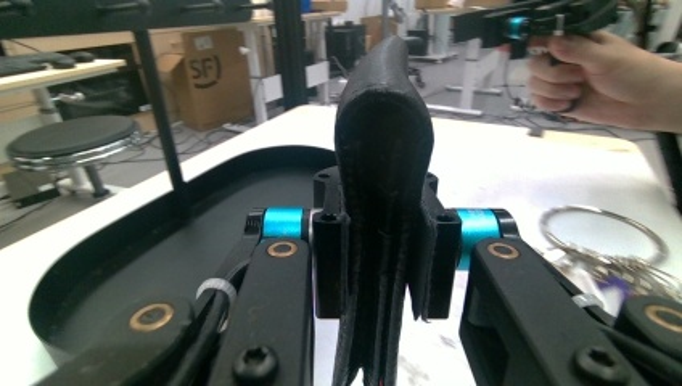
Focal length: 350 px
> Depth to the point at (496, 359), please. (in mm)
67 millimetres
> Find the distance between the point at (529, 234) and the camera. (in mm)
302 millimetres
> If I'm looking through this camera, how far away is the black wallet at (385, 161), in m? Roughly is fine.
0.07 metres
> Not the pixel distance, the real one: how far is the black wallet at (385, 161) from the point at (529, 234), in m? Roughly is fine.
0.28 metres
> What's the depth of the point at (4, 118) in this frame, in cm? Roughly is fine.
144 centimetres
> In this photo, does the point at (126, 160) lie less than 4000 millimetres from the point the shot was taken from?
yep
